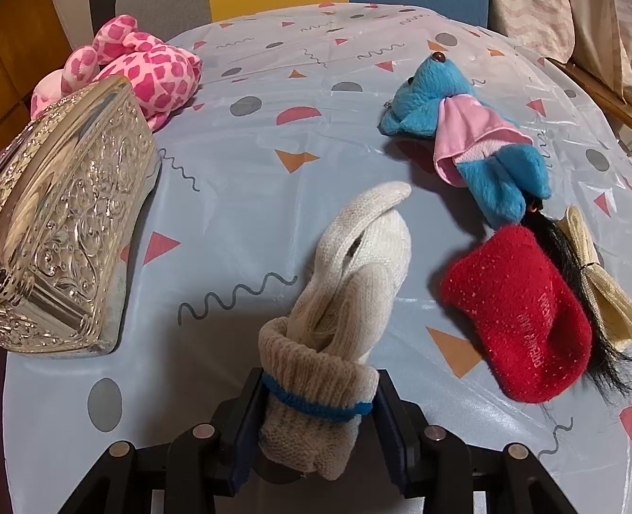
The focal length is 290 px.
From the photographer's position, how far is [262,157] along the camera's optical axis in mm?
210

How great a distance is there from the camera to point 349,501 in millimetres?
89

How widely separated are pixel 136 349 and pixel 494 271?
0.611 feet

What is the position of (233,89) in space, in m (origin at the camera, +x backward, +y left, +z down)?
(-0.296, 0.097, -0.203)

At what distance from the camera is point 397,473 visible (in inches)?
2.41

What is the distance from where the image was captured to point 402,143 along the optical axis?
0.211 m

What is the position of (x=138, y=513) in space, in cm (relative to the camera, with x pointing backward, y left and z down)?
(-4.1, 4.7, 6.3)

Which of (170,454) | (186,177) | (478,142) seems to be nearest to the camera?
(170,454)

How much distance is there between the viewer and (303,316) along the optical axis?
0.343ft

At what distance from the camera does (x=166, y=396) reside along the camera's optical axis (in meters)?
0.120

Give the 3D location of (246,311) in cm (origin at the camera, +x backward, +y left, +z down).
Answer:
(-14.3, 3.6, 2.7)

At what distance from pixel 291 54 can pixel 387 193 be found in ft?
1.223

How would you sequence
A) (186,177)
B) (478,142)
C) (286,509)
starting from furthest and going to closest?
(186,177) → (478,142) → (286,509)

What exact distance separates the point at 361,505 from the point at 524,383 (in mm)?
95

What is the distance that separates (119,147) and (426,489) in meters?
0.222

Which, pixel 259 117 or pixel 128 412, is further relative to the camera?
pixel 259 117

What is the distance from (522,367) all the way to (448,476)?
3.46 inches

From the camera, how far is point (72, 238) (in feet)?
0.336

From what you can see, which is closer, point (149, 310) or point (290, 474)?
point (290, 474)

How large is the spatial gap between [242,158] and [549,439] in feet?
0.893

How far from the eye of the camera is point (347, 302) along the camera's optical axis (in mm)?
98

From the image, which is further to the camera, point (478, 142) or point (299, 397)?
point (478, 142)

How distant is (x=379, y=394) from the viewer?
91 mm
